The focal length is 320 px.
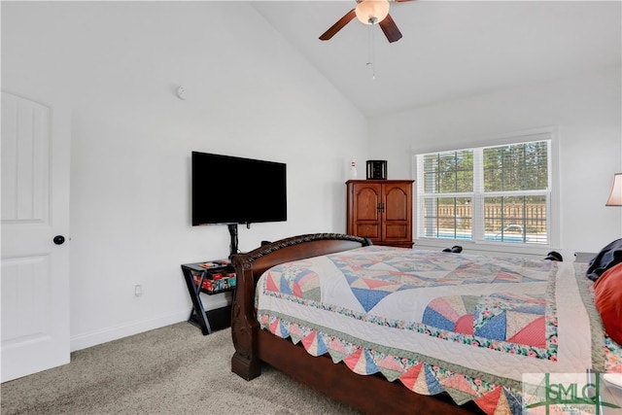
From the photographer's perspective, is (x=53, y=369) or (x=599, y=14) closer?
(x=53, y=369)

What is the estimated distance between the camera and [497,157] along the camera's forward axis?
425cm

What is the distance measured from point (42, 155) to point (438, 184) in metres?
4.58

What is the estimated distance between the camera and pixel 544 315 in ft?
3.72

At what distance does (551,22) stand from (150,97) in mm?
3874

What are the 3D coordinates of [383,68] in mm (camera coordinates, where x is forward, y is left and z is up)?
(4180, -956, 1834)

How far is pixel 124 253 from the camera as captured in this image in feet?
9.02

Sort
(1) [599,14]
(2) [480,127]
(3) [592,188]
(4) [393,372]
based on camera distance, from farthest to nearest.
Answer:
(2) [480,127] → (3) [592,188] → (1) [599,14] → (4) [393,372]

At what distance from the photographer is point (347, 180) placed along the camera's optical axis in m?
4.98

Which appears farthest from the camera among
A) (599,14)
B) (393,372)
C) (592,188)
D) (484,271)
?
(592,188)

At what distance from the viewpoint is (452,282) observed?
158cm

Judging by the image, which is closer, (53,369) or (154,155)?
(53,369)

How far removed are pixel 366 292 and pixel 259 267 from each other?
78 centimetres

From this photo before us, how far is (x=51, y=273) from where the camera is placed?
2225 mm

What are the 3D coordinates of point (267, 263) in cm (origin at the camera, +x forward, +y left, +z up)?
(210, 29, -37)

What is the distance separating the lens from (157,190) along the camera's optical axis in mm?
2939

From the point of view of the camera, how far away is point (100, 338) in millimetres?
2580

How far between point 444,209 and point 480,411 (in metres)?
3.85

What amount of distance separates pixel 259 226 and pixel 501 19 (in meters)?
3.33

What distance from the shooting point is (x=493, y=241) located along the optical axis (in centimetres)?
424

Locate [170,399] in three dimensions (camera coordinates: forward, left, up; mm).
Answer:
(1809, 802, -1099)

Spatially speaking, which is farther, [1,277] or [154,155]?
[154,155]

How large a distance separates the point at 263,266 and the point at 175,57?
7.68ft
